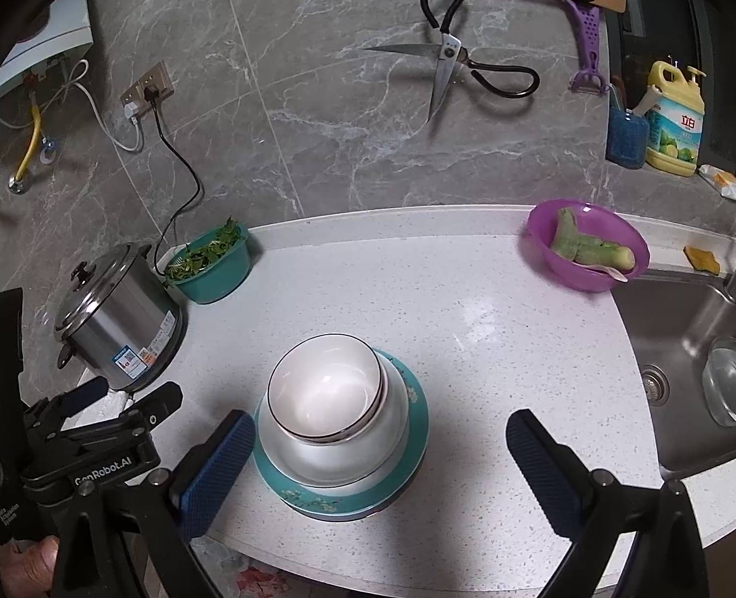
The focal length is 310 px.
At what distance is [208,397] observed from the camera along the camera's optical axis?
40.2 cm

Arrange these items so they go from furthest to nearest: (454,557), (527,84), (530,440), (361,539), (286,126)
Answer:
(286,126) > (527,84) > (361,539) > (454,557) > (530,440)

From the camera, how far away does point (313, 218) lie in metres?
0.573

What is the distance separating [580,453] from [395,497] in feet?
0.662

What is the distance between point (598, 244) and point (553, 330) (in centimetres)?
18.3

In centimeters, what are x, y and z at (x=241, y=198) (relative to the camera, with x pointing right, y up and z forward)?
(-26.4, 21.2, 56.8)

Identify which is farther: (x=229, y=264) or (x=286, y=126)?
(x=229, y=264)

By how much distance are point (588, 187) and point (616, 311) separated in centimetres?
22.0

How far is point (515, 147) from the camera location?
15.33 inches

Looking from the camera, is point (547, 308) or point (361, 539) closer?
point (361, 539)

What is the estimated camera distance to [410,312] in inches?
16.91

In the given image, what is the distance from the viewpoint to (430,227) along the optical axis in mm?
521

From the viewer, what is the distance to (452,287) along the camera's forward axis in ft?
1.459

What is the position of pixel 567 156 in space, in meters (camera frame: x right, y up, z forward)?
(0.317, 0.238, 0.369)

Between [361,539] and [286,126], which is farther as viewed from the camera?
[286,126]

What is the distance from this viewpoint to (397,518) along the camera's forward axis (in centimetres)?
23.6

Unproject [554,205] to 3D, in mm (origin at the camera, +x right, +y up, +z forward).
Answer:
(314, 166, 426)

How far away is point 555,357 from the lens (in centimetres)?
31.8

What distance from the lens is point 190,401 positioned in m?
0.402

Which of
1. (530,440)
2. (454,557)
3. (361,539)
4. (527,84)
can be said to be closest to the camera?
(530,440)

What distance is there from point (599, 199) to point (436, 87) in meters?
0.339

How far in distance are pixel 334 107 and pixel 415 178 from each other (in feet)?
0.585

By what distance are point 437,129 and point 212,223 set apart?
1.723 feet
